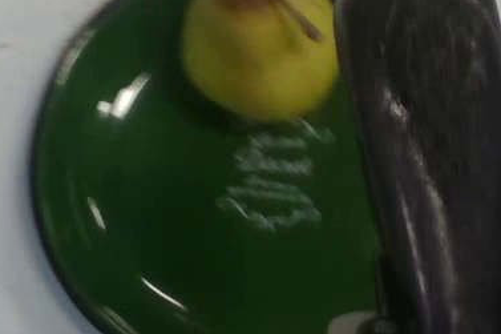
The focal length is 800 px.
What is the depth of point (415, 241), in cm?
15.1
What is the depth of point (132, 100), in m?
0.410
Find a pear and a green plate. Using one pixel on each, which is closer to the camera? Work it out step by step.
Pear: at (259, 52), depth ≈ 36.6 cm
Green plate: at (206, 237), depth ≈ 40.5 cm
Depths: 36.6 < 40.5
Answer: pear
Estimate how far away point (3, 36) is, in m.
0.414
